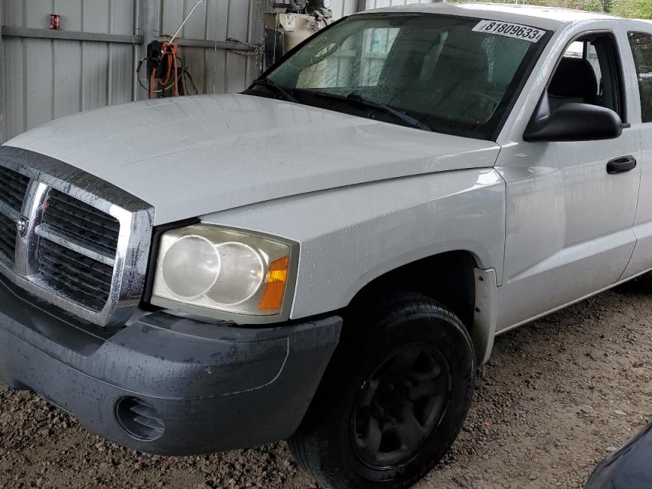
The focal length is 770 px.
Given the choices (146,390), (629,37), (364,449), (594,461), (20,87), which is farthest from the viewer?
(20,87)

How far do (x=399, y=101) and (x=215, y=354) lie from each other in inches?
64.3

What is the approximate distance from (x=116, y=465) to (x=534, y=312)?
6.06 ft

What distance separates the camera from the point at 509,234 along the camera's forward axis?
9.83 feet

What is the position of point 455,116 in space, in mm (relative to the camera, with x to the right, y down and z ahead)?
(544, -538, 3163)

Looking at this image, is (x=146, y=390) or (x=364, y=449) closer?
(x=146, y=390)

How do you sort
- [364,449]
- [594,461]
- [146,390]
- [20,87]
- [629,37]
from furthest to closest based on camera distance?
[20,87] > [629,37] > [594,461] > [364,449] > [146,390]

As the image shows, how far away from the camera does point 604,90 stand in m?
3.81

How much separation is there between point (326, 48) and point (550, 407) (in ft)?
6.99

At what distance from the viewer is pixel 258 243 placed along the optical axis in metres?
2.22

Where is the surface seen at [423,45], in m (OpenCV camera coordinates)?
(0.46, -0.94, 3.56)

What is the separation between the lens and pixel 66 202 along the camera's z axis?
2454mm

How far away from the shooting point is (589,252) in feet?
11.6

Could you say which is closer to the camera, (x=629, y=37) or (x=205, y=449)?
(x=205, y=449)

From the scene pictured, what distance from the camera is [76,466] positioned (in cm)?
296

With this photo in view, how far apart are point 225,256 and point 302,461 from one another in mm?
812

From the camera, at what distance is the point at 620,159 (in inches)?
141

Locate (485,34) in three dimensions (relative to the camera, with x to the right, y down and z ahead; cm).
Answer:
(73, -97, 347)

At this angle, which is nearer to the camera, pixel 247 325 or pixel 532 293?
pixel 247 325

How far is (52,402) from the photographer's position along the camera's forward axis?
2.41 meters

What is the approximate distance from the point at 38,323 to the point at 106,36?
602 cm

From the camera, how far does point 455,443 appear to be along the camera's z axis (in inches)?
128

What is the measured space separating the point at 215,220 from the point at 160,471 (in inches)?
47.9
